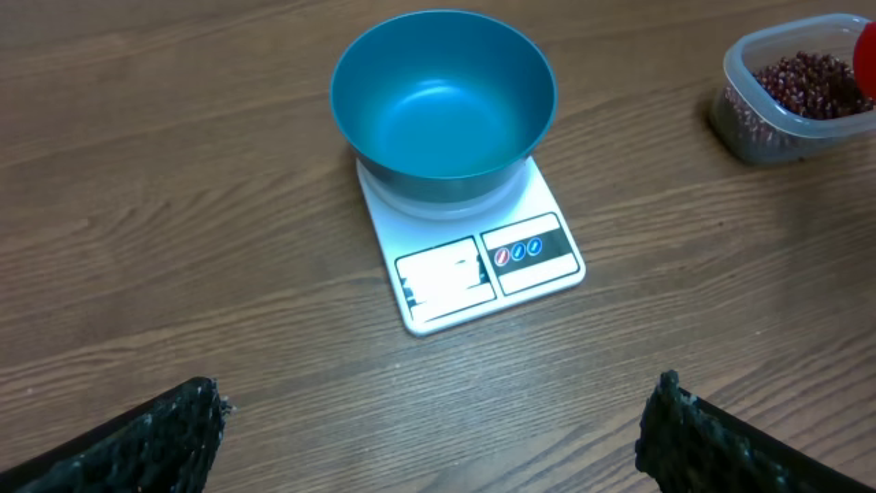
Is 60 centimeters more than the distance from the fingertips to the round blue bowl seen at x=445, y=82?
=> Yes.
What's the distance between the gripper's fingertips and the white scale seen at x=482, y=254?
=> About 26.6 centimeters.
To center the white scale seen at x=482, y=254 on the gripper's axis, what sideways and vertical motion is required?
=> 3.4 centimeters to the right, 9.0 centimeters down.
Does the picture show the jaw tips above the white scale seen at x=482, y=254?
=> No.
